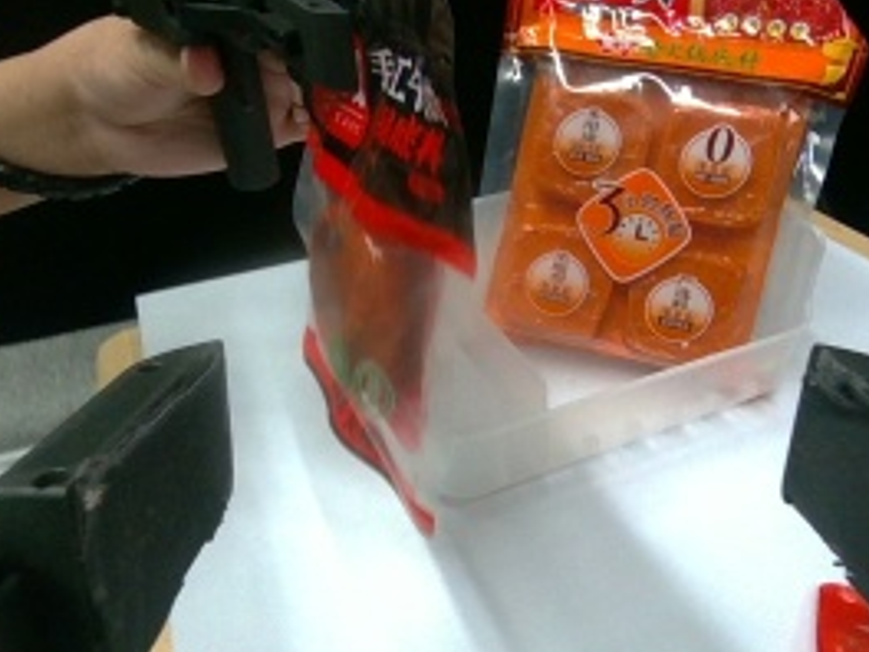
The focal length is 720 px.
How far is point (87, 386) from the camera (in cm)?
152.9
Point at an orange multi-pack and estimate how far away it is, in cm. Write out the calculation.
Location: (676, 80)
Endpoints: (491, 126), (820, 173)
Size in pixels = √((820 − 491)² + (173 − 126)²) = 332 px
True size ≈ 17.8 cm
Distance = focal length × true size / size in pixels = 720 × 17.8 / 332 = 38.6 cm
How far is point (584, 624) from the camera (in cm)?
29.7
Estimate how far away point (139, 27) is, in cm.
27.3
